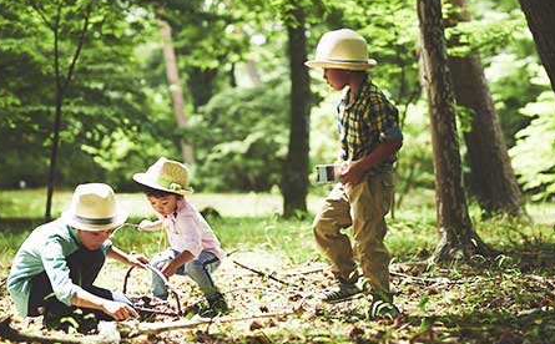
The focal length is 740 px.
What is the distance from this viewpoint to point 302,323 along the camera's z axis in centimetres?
481

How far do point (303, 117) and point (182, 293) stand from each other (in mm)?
7163

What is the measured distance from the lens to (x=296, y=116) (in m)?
12.9

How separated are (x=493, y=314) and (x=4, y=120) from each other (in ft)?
30.8

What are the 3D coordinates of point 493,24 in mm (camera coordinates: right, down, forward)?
(2879, -1972, 9790)

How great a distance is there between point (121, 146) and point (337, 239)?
22.1m

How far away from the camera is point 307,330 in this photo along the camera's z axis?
4.44 m

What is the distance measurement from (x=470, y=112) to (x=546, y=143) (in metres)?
3.38

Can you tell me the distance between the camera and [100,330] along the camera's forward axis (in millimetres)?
4492

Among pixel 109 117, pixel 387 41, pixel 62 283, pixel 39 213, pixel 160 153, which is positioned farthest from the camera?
pixel 160 153

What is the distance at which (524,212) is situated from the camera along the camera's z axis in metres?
10.5

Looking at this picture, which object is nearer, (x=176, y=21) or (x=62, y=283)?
(x=62, y=283)

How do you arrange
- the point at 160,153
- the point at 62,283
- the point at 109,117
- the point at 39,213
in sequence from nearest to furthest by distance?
the point at 62,283 < the point at 109,117 < the point at 39,213 < the point at 160,153

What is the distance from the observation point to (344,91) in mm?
5244

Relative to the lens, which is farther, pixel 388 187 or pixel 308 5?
pixel 308 5

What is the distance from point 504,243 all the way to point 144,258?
4.31m

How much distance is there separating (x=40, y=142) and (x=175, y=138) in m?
2.40

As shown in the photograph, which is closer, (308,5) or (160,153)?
(308,5)

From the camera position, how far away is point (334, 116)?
17.5 m

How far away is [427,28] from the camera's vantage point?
6675 millimetres

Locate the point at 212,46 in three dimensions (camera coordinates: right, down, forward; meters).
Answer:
(-1.40, -2.71, 16.03)

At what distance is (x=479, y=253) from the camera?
6.83 m

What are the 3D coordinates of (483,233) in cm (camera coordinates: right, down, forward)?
(252, 75, 898)
